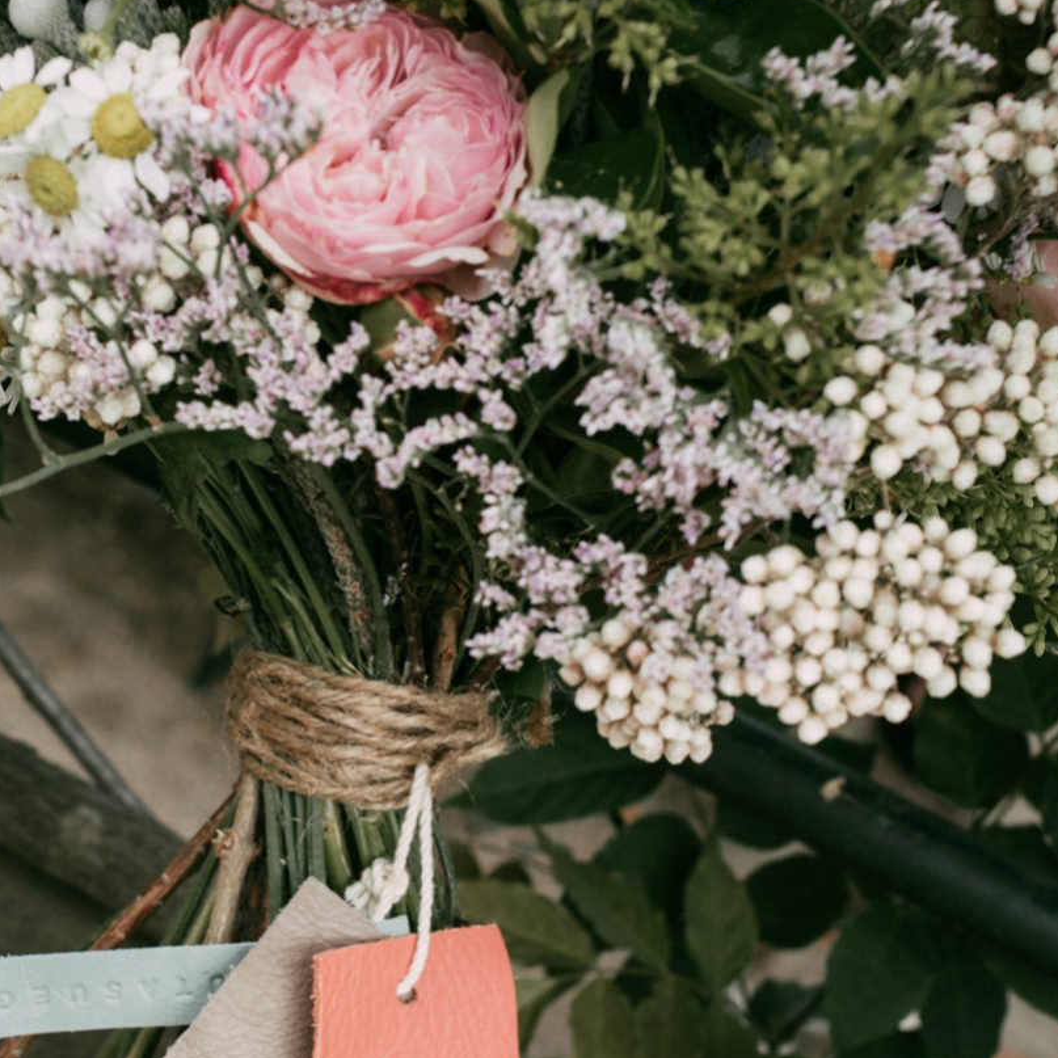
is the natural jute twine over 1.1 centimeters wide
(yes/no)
Yes
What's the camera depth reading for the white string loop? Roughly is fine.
The camera is separated from the white string loop by 45 centimeters.
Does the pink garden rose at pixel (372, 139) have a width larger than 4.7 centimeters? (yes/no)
Yes
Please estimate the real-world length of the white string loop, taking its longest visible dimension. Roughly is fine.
End to end, the white string loop spans about 5 centimeters.
